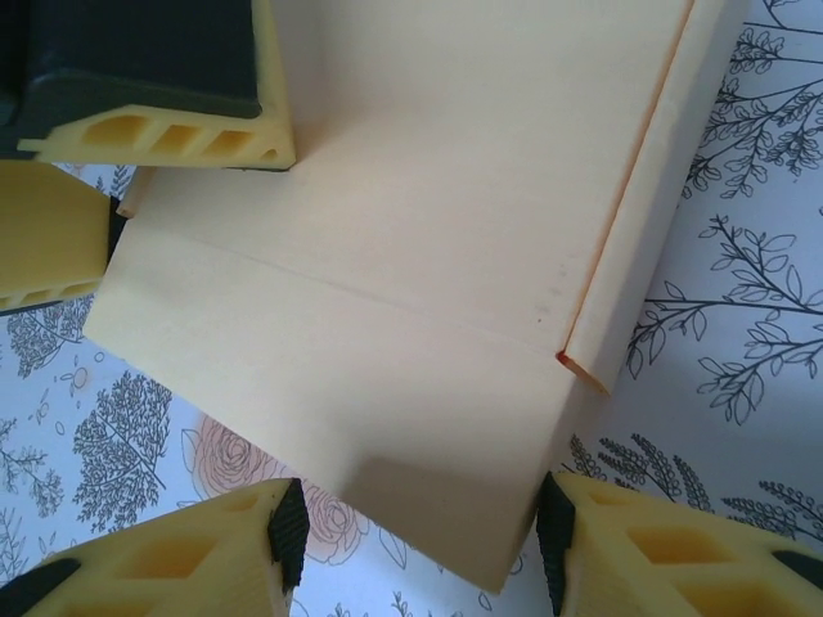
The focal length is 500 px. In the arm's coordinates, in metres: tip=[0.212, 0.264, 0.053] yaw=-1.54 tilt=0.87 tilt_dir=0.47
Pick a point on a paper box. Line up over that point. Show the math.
Paper box: pixel (376, 309)
Where the gripper would land: (425, 499)
Offset right in the picture ~ -0.009 m
Offset up in the picture ~ 0.038 m
Picture right, in the arm's axes = (cos(yaw), sin(yaw)) = (cos(-1.54), sin(-1.54)) = (0.031, -1.000)
Picture up, in the arm's axes = (-sin(yaw), cos(yaw)) = (1.000, 0.031)
Move = offset right * picture right + offset up * picture up = -0.009 * (0.031, -1.000) + 0.038 * (1.000, 0.031) = (0.038, 0.010) m
New position = tip + move = (0.212, 0.264) + (0.038, 0.010) = (0.250, 0.274) m
Length of the move = sqrt(0.038**2 + 0.010**2) = 0.039 m
Lined up to begin with (within 0.02 m)? 0.039 >= 0.02, so no
